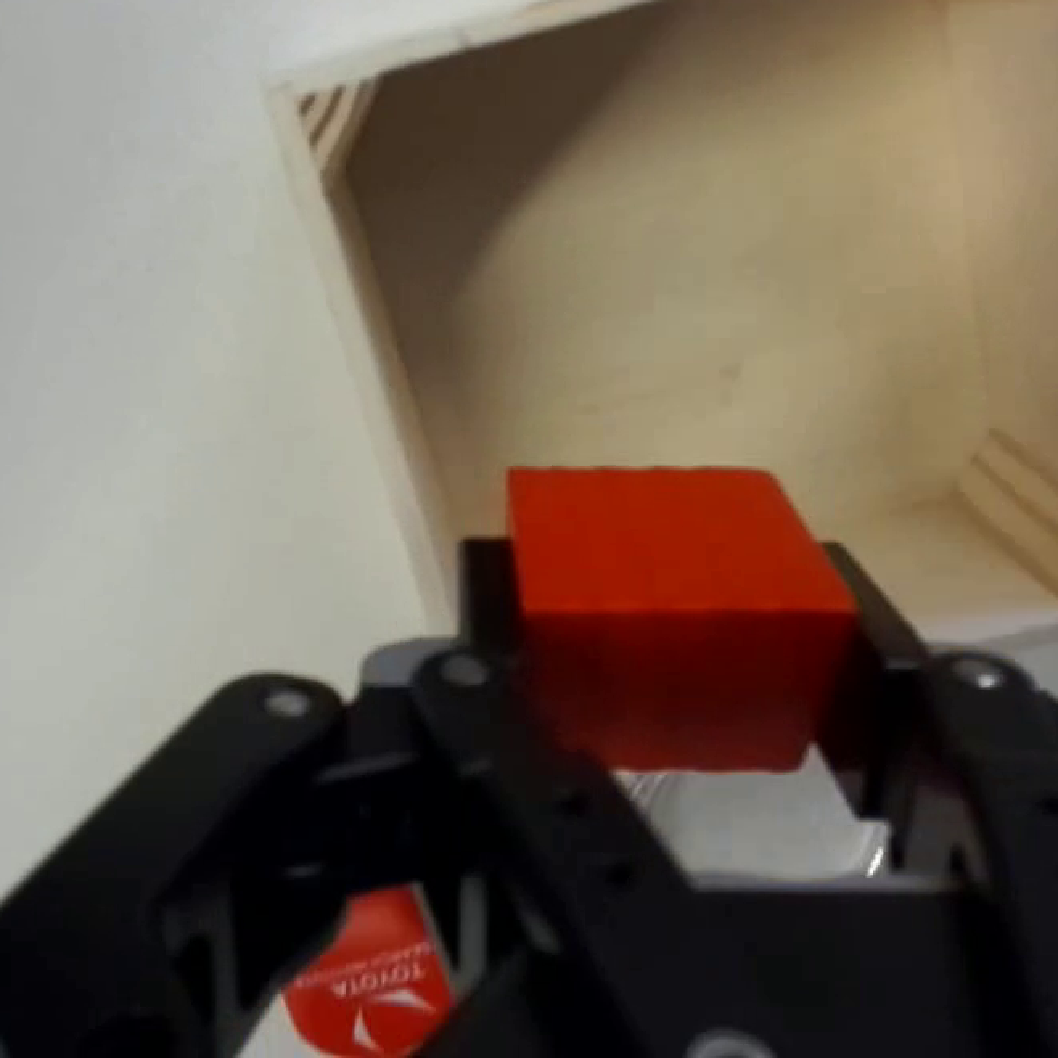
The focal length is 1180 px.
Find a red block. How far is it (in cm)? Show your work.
Location: (690, 618)
Opposite edges: (523, 619), (856, 619)
Size in pixels = 856 - 523 = 333 px
True size ~ 4.0 cm
Depth = focal length * true size / size in pixels = 1180 * 4.0 / 333 = 14.2 cm
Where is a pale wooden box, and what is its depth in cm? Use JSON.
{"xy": [725, 208], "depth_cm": 24.7}
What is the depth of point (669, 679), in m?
0.14
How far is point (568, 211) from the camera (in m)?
0.25
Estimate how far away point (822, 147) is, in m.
0.24
